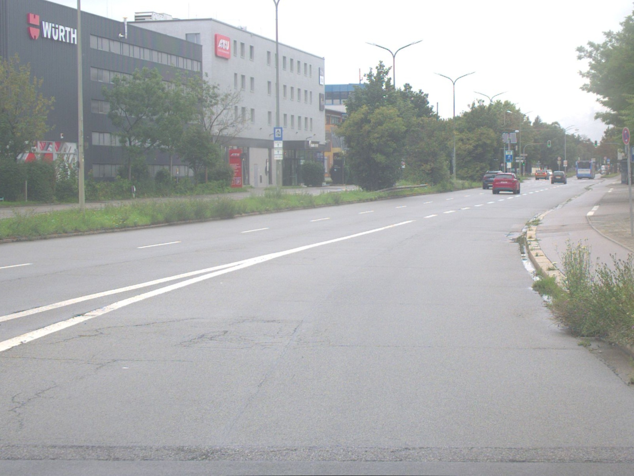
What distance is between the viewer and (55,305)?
17194mm

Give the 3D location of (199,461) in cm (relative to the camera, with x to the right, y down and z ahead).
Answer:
(-67, 127, 778)

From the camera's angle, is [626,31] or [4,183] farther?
[626,31]

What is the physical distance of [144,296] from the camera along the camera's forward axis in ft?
60.3

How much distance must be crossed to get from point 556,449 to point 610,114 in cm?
7198

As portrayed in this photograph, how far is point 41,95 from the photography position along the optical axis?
7627 cm

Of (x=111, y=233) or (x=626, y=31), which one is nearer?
(x=111, y=233)

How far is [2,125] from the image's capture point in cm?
7611

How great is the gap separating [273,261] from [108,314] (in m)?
10.1

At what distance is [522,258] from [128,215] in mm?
15856

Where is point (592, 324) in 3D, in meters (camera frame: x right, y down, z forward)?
(2.98, 0.93, 14.68)

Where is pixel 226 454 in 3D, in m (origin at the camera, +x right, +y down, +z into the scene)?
(-0.52, 1.25, 7.89)

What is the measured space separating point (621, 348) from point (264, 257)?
14.1 meters

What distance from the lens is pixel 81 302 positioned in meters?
17.7

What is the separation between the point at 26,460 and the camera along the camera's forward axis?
308 inches

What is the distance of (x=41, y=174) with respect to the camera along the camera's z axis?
75358 millimetres

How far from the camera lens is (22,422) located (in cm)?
905

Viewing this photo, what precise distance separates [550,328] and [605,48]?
60293 mm

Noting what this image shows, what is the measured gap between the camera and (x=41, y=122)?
7464cm

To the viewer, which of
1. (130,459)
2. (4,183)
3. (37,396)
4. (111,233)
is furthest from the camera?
(4,183)

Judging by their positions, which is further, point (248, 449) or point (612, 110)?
point (612, 110)

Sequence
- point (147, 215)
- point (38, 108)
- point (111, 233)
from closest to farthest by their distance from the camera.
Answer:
point (111, 233) < point (147, 215) < point (38, 108)

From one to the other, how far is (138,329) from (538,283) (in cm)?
875
